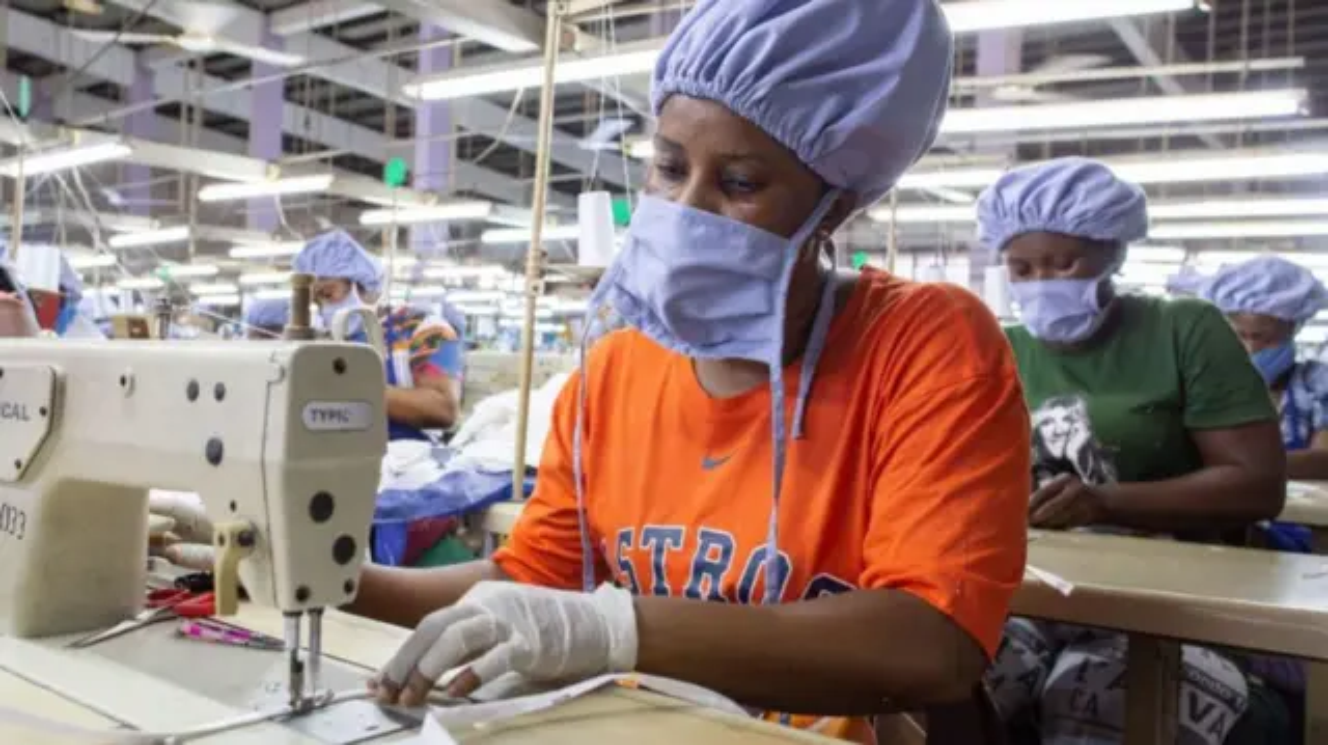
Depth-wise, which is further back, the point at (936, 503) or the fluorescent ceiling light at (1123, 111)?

The fluorescent ceiling light at (1123, 111) is further.

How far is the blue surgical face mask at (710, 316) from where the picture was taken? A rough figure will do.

I'd estimate 6 feet.

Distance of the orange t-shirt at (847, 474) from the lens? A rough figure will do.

The camera is 6 feet from the orange t-shirt at (847, 474).

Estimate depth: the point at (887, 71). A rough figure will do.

6 feet or so.

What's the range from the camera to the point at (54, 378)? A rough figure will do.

Roughly 6 feet.

